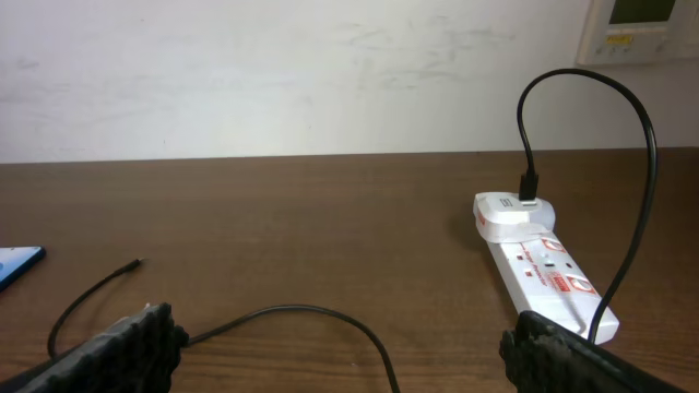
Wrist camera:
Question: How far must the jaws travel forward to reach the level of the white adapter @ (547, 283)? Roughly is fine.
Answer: That'd be 7 inches.

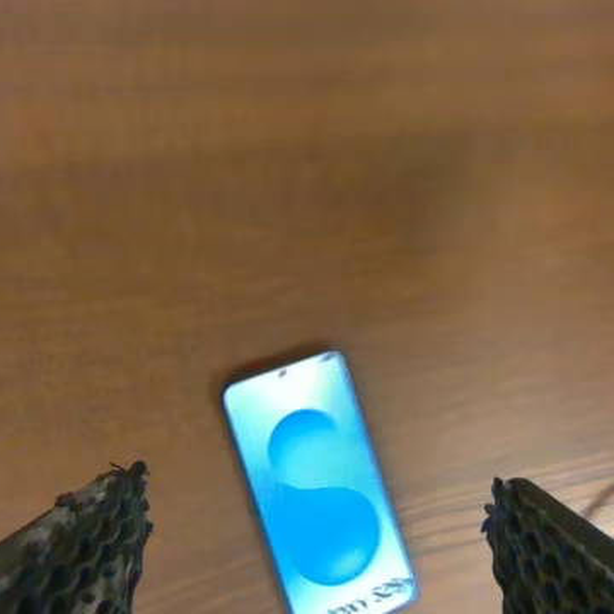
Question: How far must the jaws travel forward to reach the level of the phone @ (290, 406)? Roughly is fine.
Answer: That'd be 7 inches.

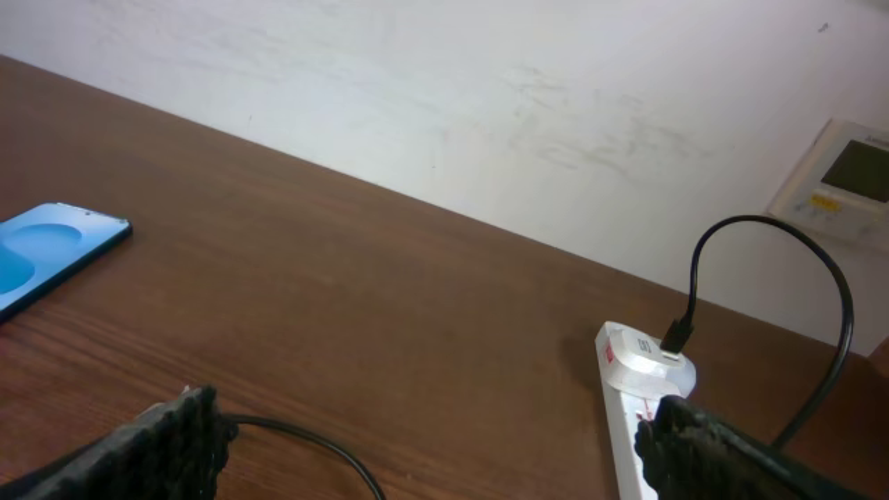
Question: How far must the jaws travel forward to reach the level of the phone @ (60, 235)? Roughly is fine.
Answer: That'd be 10 inches.

